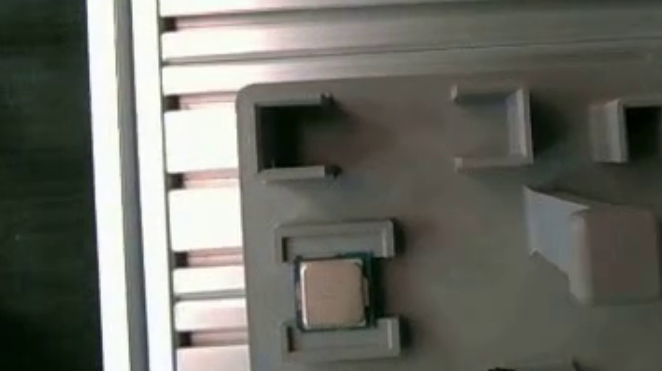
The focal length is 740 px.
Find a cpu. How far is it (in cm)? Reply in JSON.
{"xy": [332, 295], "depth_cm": 35.4}
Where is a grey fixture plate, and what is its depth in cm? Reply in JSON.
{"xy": [450, 228], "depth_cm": 37.0}
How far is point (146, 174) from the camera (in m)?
0.375
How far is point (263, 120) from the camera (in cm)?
34.1
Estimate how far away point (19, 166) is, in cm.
122.4
